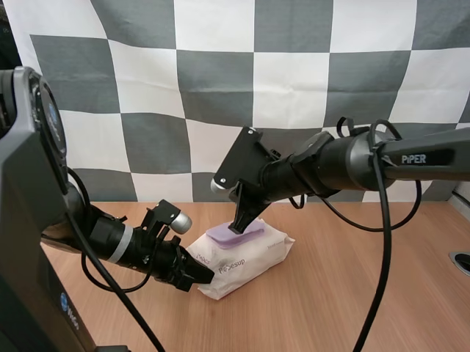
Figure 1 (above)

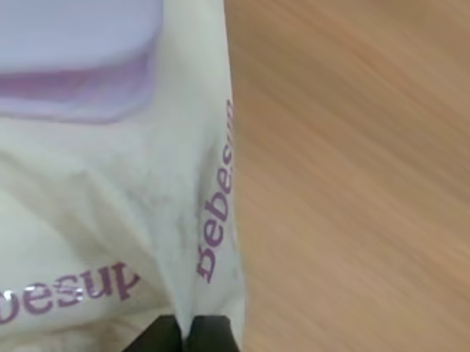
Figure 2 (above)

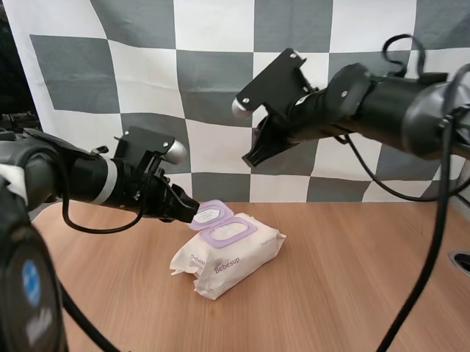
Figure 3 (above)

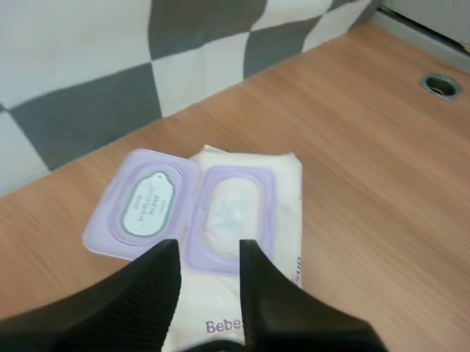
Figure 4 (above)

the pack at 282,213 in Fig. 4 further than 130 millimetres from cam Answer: yes
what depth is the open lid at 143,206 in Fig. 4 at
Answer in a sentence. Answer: Seen from the camera, the open lid at 143,206 in Fig. 4 lies at a depth of 239 millimetres.
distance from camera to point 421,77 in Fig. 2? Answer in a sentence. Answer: Seen from the camera, point 421,77 in Fig. 2 lies at a depth of 323 millimetres.
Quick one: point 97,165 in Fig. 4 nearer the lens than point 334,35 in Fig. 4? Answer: yes
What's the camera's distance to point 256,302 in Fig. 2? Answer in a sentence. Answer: The photo places point 256,302 in Fig. 2 at a depth of 206 millimetres.
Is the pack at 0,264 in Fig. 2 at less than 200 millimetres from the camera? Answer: yes
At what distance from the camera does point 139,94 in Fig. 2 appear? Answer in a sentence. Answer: From where the picture was taken, point 139,94 in Fig. 2 is about 125 millimetres away.
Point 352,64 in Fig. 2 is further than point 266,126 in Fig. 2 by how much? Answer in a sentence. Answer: Relative to point 266,126 in Fig. 2, point 352,64 in Fig. 2 is further back by 49 millimetres.
